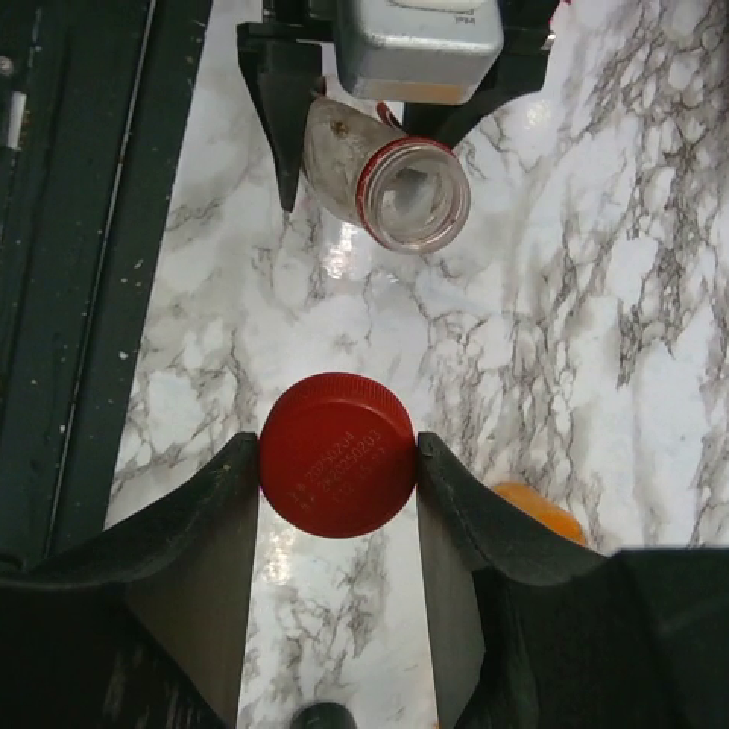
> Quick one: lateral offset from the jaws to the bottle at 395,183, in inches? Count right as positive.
0.7
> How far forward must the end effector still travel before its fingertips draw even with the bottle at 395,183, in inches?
3.9
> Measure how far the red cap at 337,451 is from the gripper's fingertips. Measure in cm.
1.2
